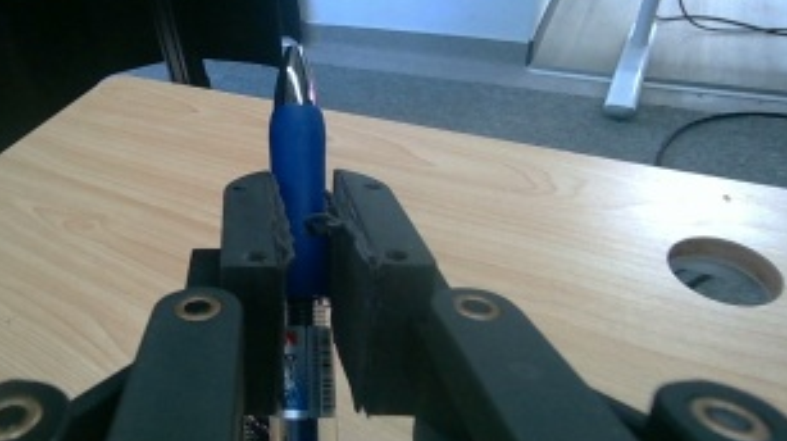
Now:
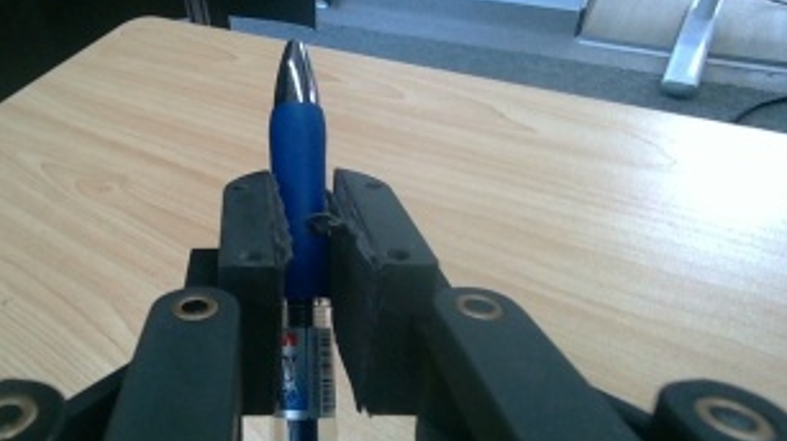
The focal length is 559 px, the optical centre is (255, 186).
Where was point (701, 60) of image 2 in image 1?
[638, 85]
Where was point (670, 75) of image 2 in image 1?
[611, 100]
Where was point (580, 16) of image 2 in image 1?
[529, 47]
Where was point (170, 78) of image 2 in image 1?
[142, 130]
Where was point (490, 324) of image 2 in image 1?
on the gripper
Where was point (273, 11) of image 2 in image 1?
[243, 53]
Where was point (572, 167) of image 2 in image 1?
[460, 193]
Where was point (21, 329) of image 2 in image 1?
[23, 341]
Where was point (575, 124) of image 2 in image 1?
[466, 158]
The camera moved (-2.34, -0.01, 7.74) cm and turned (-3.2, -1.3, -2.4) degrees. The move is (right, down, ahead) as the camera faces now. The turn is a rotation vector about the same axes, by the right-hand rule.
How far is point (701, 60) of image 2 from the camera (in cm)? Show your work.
In image 1: (638, 85)
Lens distortion: small
Corrected for the turn = (638, 85) rotated by (3.2, 1.3, 2.4) degrees = (666, 67)
Disparity in x = 666 - 701 = -35 px
Pixels from centre = 666 - 255 = 411 px
Depth = (focal length · move right - pixels from centre · move ahead) / disparity = (559 · (-2.34) - 411 · 7.74) / (-35) = (-1308.06 - 3181.14) / (-35) = -4489.2 / (-35) = 128.3 cm
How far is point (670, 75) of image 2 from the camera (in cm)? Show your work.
In image 1: (611, 100)
Lens distortion: small
Corrected for the turn = (611, 100) rotated by (3.2, 1.3, 2.4) degrees = (637, 82)
Disparity in x = 637 - 670 = -33 px
Pixels from centre = 637 - 255 = 382 px
Depth = (focal length · move right - pixels from centre · move ahead) / disparity = (559 · (-2.34) - 382 · 7.74) / (-33) = (-1308.06 - 2956.68) / (-33) = -4264.74 / (-33) = 129.2 cm
